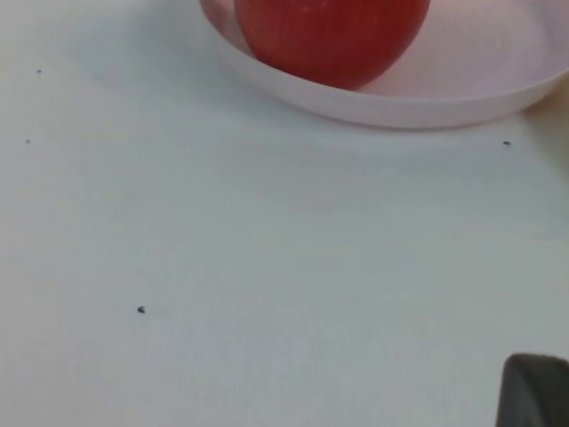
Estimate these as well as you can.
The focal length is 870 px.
[request] How much farther away does the surface at (167, 6) sit than the surface at (287, 291)? Reply in plain English.
[reply] From the viewpoint, the surface at (167, 6) is farther than the surface at (287, 291) by approximately 5.8 inches.
[request] need distance the surface at (482, 381) to the surface at (339, 281)
Reply in plain English.
[reply] As the crow flies, the surface at (482, 381) to the surface at (339, 281) is 2.3 inches.
[request] What's the range from the camera to the surface at (339, 281)? Reply in plain English.
[reply] The surface at (339, 281) appears at a camera distance of 11.7 inches.
[request] Say how far the surface at (210, 256) is from the surface at (58, 332). Reply in plain English.
[reply] The surface at (58, 332) lies at a distance from the surface at (210, 256) of about 2.3 inches.
[request] Work out how far the surface at (139, 174) is from the camera's viewpoint. Reply in plain English.
[reply] The surface at (139, 174) lies at roughly 13.3 inches from the camera.
[request] The surface at (139, 174) from the surface at (167, 6), distance? Reply in plain English.
[reply] distance from the surface at (139, 174) to the surface at (167, 6) is roughly 5.4 inches
